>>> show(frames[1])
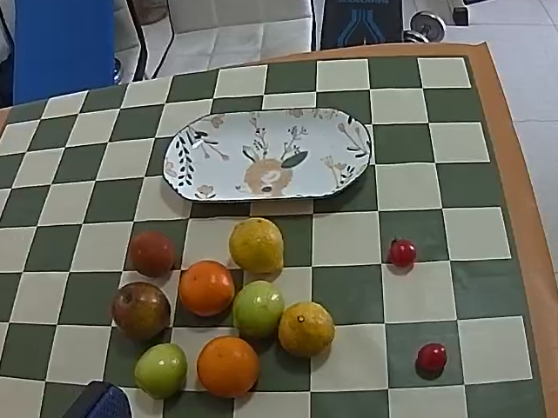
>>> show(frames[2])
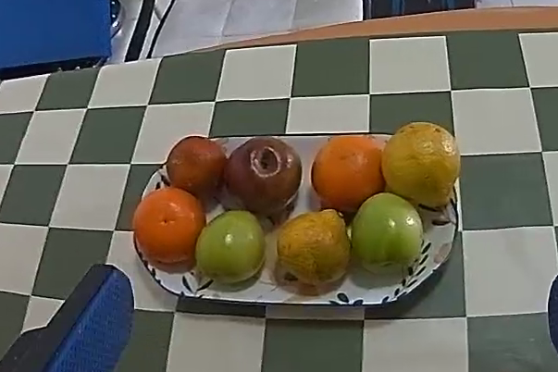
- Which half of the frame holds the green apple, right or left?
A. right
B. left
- A
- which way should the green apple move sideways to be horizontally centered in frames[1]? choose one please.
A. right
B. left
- A
